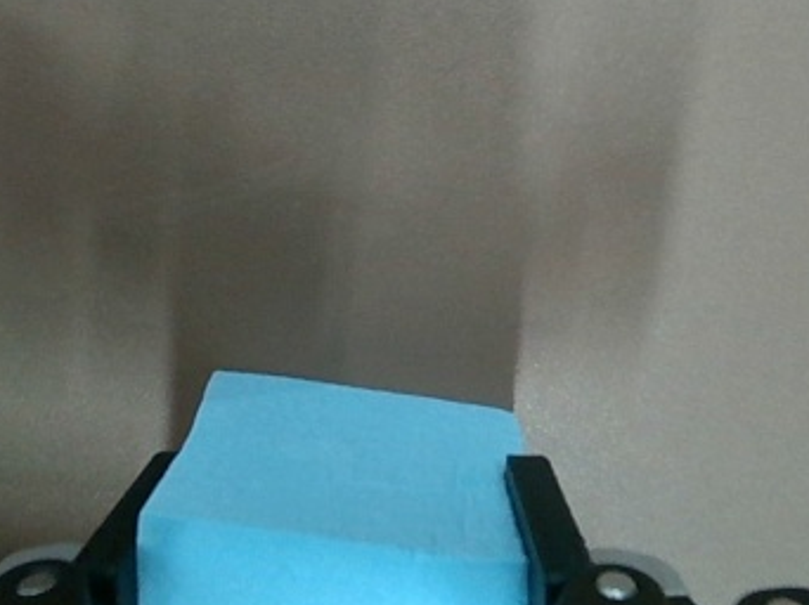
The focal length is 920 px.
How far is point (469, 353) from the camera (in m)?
0.179
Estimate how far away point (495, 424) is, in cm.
17.0
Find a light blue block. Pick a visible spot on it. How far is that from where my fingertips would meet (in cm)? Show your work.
Where the fingertips would meet: at (349, 533), depth ~ 16.4 cm
Light blue block: at (334, 566), depth ~ 12.3 cm
Ahead = object depth - fingertip depth = 12.3 - 16.4 = -4.1 cm
Right of the fingertips ~ 0.1 cm
Down from the fingertips ~ -1.1 cm
Distance = sqrt(ahead**2 + right**2 + down**2) = sqrt((-4.1)**2 + 0.1**2 + (-1.1)**2) = 4.2 cm
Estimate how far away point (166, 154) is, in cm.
17.2
